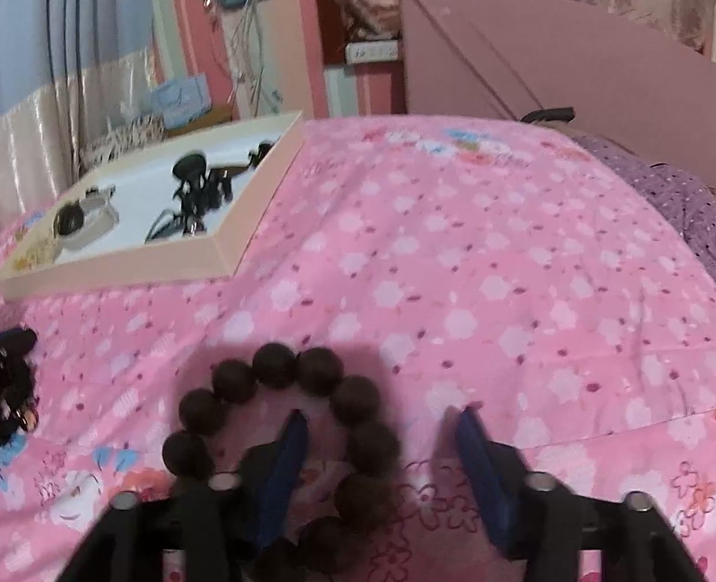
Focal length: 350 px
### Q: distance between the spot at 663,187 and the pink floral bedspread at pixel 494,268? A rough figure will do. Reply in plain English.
A string stretched from the spot at 663,187 to the pink floral bedspread at pixel 494,268 would measure 69 cm.

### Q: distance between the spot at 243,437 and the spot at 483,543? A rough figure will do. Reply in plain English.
A string stretched from the spot at 243,437 to the spot at 483,543 would measure 10 cm.

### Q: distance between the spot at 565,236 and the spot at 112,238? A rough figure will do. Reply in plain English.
A string stretched from the spot at 565,236 to the spot at 112,238 would measure 37 cm.

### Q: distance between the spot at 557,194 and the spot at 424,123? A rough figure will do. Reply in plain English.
A string stretched from the spot at 557,194 to the spot at 424,123 would measure 18 cm.

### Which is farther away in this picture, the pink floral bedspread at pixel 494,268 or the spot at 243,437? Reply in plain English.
When the pink floral bedspread at pixel 494,268 and the spot at 243,437 are compared by camera distance, the farther is the pink floral bedspread at pixel 494,268.

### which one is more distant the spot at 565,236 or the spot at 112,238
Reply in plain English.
Of the pair the spot at 565,236 and the spot at 112,238, the one farther out is the spot at 112,238.

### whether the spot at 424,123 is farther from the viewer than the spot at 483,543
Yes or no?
Yes

